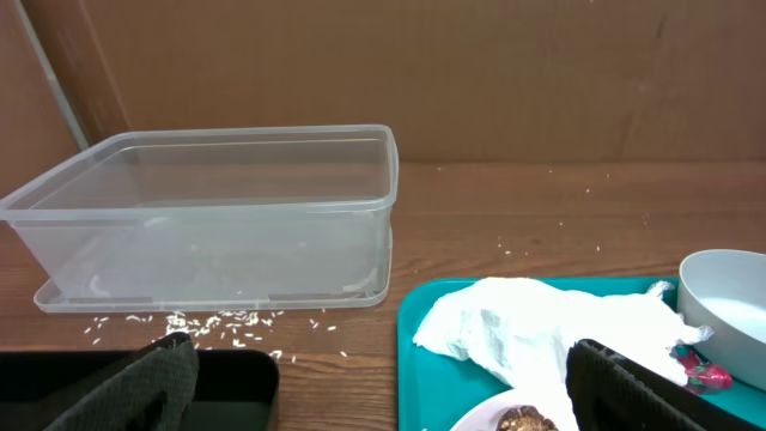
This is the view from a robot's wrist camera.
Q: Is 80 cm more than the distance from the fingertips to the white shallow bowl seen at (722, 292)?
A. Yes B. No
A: A
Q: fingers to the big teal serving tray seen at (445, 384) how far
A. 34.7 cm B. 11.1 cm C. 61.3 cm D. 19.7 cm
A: D
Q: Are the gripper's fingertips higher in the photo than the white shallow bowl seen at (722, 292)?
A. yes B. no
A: B
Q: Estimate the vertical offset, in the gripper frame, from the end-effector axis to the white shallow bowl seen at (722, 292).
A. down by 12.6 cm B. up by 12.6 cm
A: A
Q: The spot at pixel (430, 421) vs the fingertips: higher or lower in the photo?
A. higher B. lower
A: B
